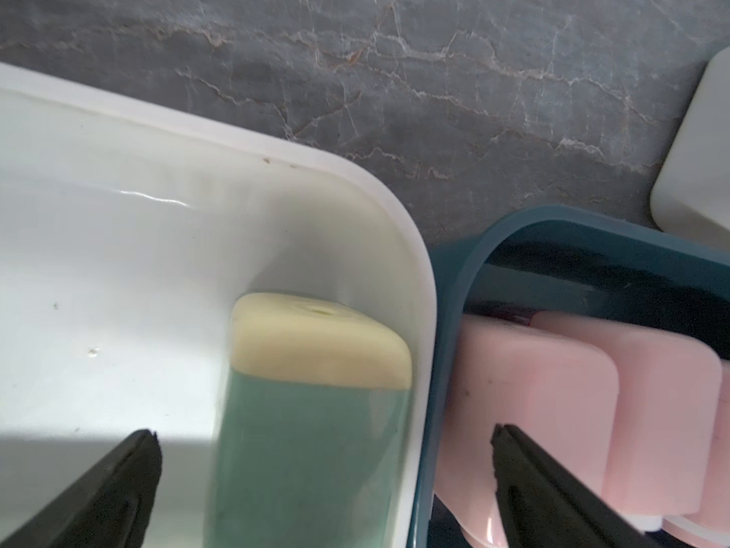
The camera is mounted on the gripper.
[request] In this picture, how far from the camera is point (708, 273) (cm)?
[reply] About 19.2 cm.
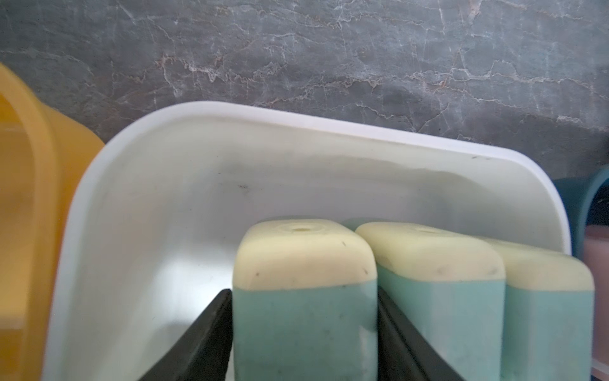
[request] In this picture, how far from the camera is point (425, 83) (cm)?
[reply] About 18.6 cm.
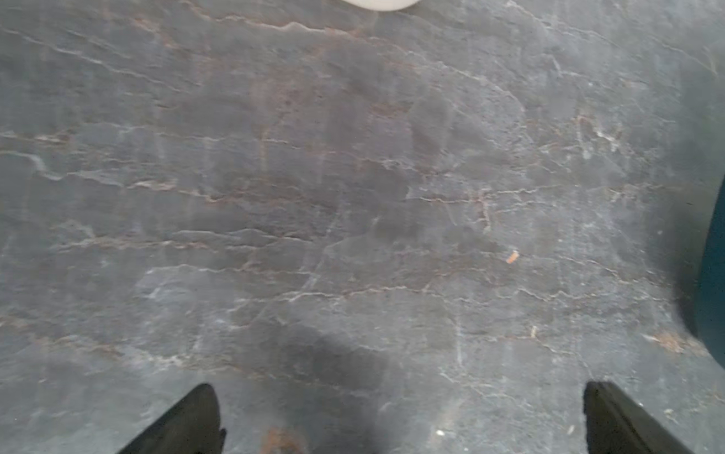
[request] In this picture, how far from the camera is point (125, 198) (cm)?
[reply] About 15.4 cm.
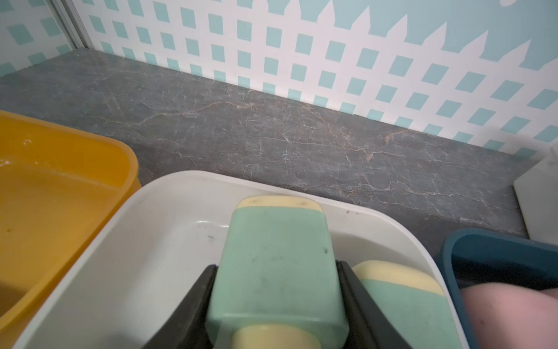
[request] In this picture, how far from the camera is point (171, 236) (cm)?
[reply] About 19.5 cm.
